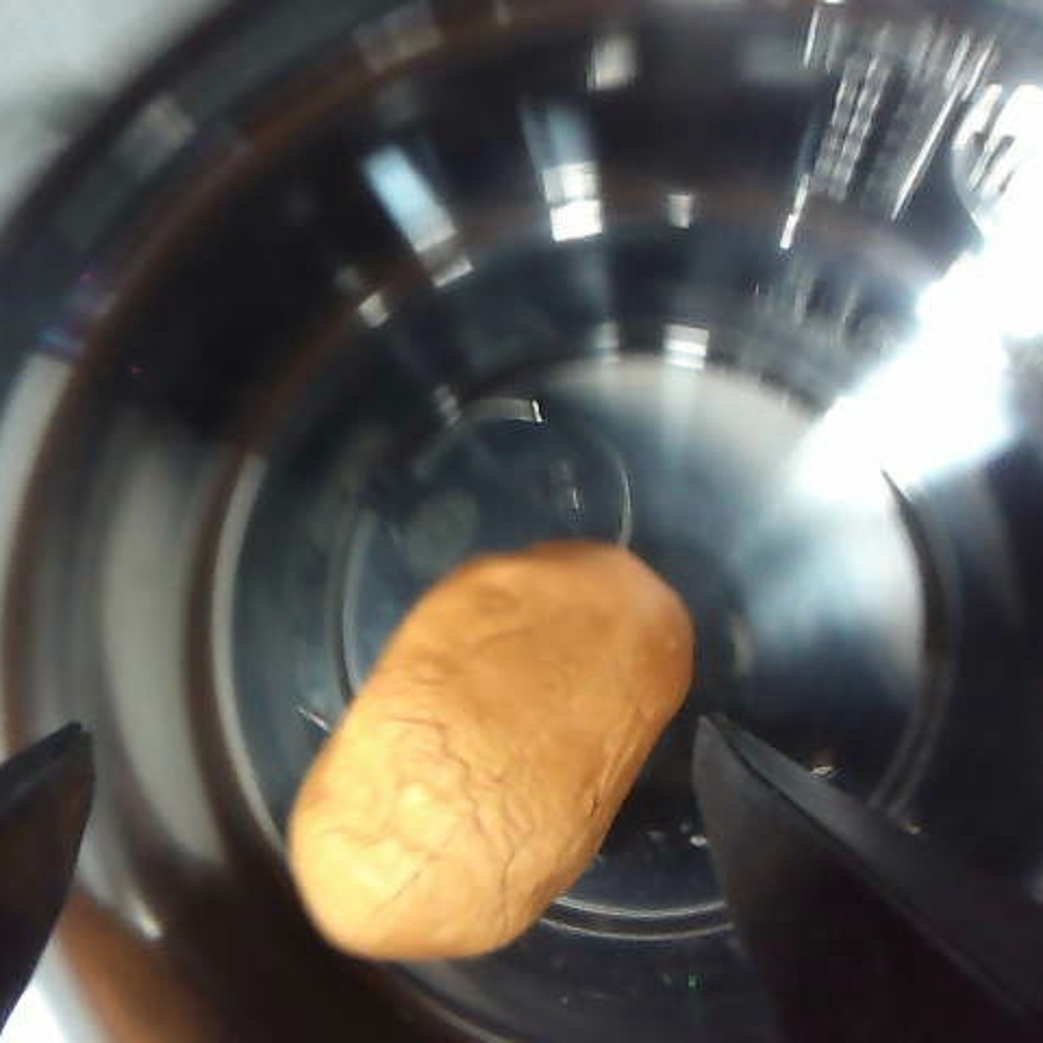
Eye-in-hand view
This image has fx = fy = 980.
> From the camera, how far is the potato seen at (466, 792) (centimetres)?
16.2
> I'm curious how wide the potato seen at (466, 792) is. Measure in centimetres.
4.7
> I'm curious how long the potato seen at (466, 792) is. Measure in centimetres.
8.5
